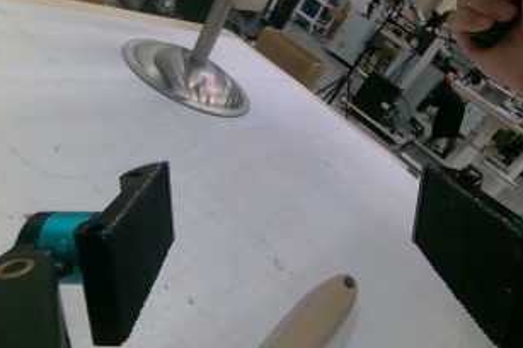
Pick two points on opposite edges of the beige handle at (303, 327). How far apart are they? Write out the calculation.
Actual span ≈ 2.1 cm
Endpoints: (291, 318), (323, 343)
Span in the image = √((323 - 291)² + (343 - 318)²) = 41 px
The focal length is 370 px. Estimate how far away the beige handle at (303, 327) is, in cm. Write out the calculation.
Depth = focal length · actual span / span in the image = 370 · 2.1 / 41 = 19.0 cm
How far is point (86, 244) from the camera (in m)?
0.066
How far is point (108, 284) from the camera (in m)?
0.068
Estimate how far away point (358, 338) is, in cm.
22.9
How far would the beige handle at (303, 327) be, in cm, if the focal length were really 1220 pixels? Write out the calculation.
Depth = focal length · actual span / span in the image = 1220 · 2.1 / 41 = 62.5 cm
